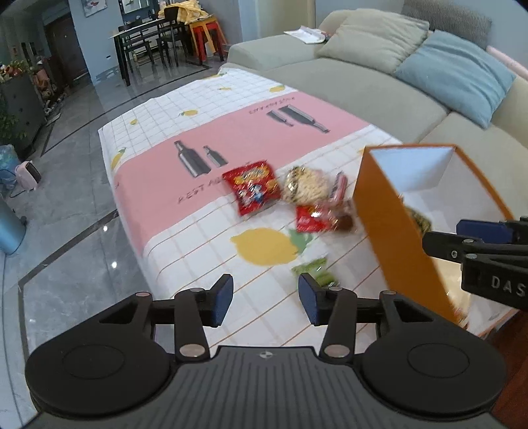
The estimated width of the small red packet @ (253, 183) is 7.6 centimeters.
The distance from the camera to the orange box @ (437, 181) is 40.4 centimeters.
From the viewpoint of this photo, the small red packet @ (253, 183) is 42.2 centimeters away.
